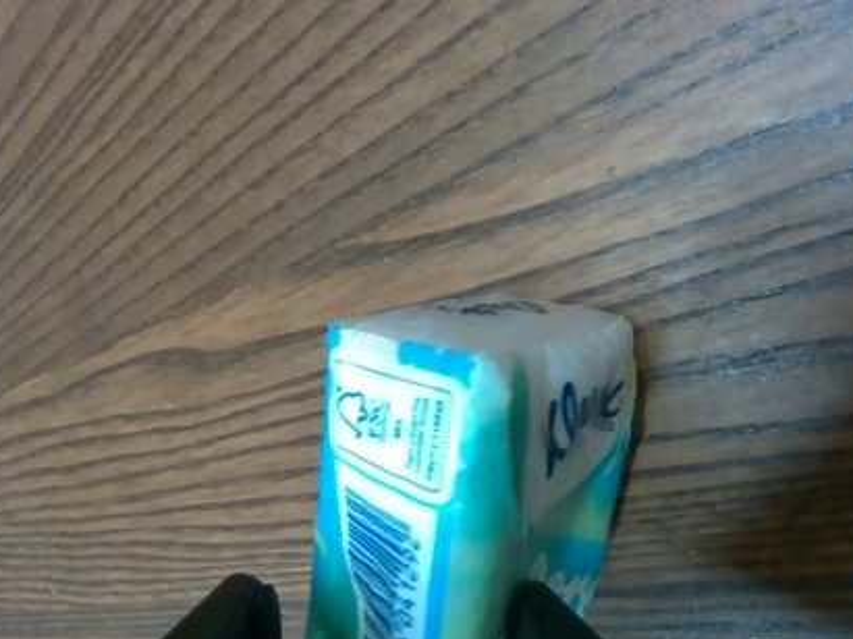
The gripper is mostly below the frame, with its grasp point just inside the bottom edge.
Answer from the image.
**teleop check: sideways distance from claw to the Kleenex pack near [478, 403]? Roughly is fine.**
right: 0.01 m

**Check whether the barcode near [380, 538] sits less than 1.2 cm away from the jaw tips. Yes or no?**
no

